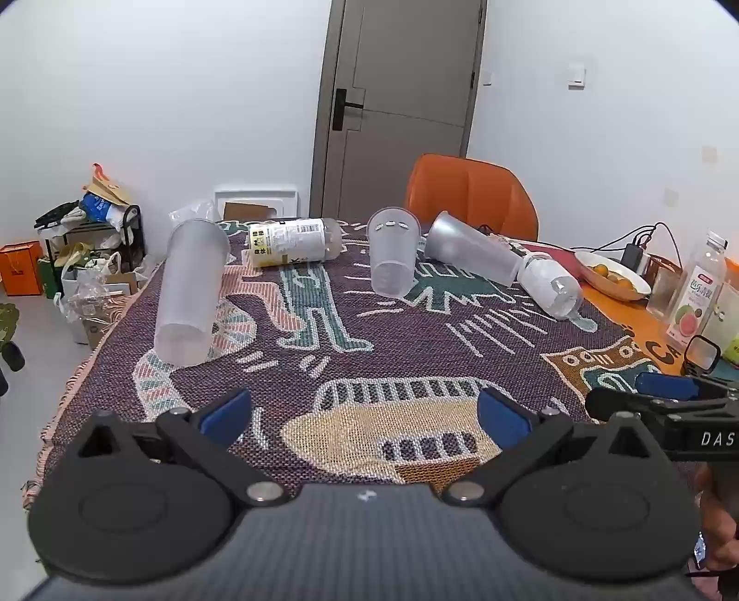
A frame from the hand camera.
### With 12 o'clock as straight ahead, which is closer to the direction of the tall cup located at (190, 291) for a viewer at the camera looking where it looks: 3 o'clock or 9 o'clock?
9 o'clock.

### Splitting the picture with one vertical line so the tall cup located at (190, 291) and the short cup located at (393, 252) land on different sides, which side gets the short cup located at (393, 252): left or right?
Right.

